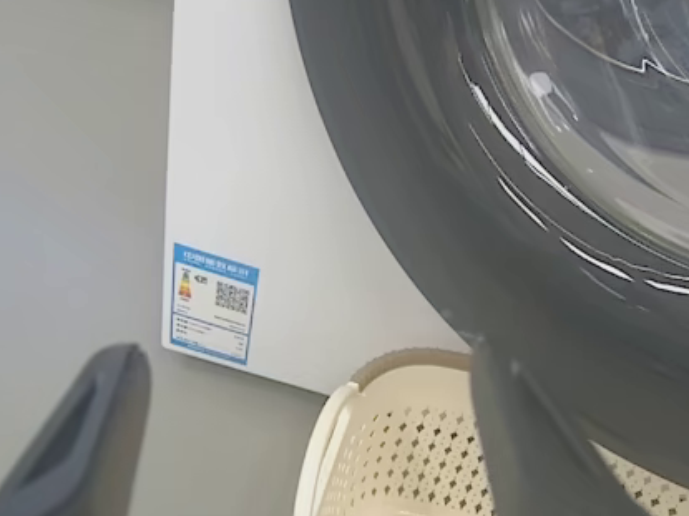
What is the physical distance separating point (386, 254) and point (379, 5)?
184mm

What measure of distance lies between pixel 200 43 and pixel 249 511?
323 mm

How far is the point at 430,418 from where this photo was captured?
563 millimetres

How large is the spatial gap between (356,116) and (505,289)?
12.7 cm

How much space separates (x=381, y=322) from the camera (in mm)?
579

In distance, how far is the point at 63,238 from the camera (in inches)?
29.97

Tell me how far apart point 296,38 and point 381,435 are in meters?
0.271

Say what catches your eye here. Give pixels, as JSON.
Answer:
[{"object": "clothes", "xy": [674, 20]}]

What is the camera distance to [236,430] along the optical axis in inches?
24.92

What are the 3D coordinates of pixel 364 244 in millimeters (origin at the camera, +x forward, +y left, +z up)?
(538, -14, 8)

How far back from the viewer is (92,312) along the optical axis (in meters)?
0.695

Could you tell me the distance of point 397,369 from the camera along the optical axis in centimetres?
52.9

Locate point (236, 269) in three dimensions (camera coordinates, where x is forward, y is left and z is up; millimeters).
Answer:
(580, 76, -9)

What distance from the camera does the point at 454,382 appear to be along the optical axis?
542 mm

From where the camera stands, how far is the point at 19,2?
42.87 inches
